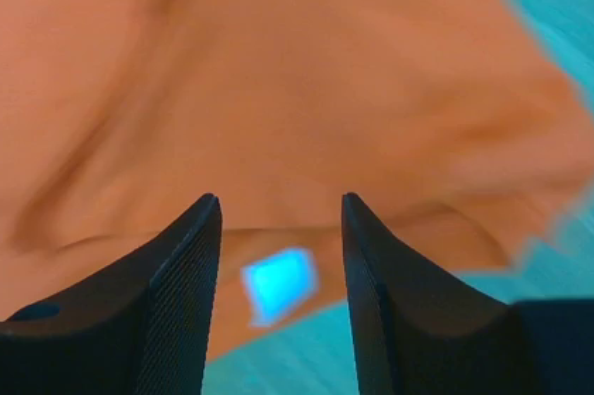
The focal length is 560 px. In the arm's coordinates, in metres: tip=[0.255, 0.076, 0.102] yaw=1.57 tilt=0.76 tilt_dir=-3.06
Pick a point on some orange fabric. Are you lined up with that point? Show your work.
Orange fabric: at (131, 3)
Going straight down, the gripper lands at: (302, 157)
Offset right in the picture ≈ -0.070 m
Offset up in the picture ≈ 0.064 m
Picture right, in the arm's axes = (cos(yaw), sin(yaw)) = (cos(1.57), sin(1.57)) = (0.001, 1.000)
Picture up, in the arm's axes = (-sin(yaw), cos(yaw)) = (-1.000, 0.001)
Move = offset right × picture right + offset up × picture up = -0.070 × (0.001, 1.000) + 0.064 × (-1.000, 0.001) = (-0.064, -0.070) m
New position = tip + move = (0.255, 0.076) + (-0.064, -0.070) = (0.191, 0.006) m
Distance to move = √((-0.064)² + (-0.070)²) = 0.095 m
Lined up (within 0.02 m)? 0.095 ≥ 0.02, so no
